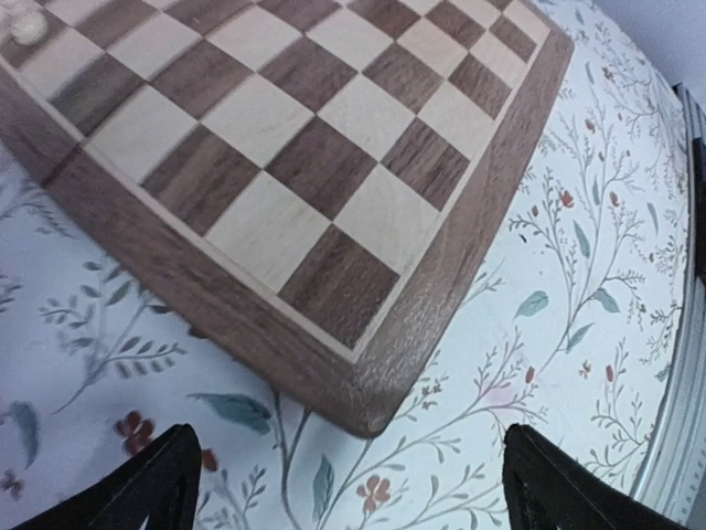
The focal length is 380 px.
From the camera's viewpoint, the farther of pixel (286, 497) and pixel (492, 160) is pixel (492, 160).
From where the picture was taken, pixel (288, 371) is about 11.1 centimetres away.
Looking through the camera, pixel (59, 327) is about 11.2 centimetres away.
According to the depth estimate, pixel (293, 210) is 12.2 centimetres from the camera.
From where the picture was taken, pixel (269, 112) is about 12.7 centimetres away.
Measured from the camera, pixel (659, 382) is 19.6 centimetres away.
